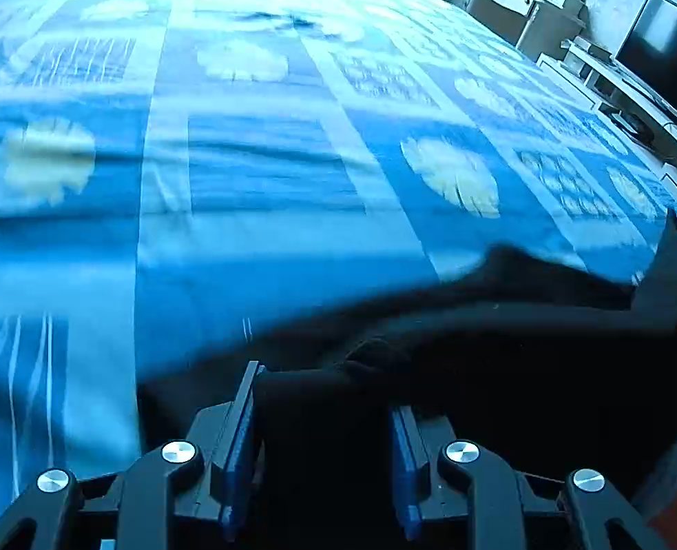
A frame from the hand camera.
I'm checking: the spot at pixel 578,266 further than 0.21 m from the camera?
yes
